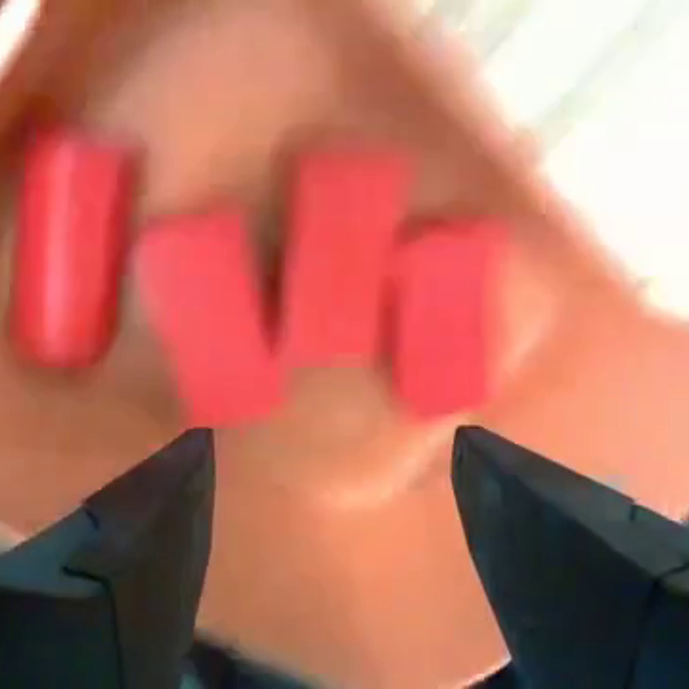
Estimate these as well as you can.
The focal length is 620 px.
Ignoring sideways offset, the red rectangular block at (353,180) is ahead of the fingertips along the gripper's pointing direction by 2.9in.
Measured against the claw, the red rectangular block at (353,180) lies right.
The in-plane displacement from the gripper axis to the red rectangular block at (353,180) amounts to 0.4in to the right and 1.6in up.
